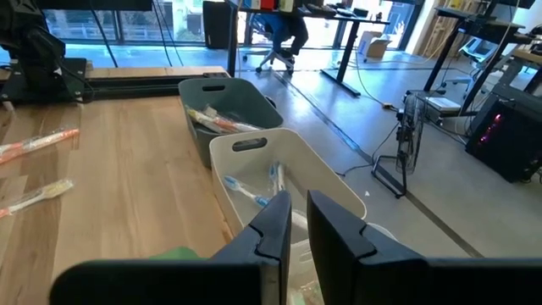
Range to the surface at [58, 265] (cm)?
About 28 centimeters.
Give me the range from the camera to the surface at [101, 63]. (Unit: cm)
I'd estimate 267 centimeters.
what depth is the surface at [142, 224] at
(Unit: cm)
I'd estimate 34 centimeters.
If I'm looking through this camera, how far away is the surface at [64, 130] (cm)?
It's about 46 centimeters away.
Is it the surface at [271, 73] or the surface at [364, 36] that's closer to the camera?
The surface at [271, 73] is nearer.
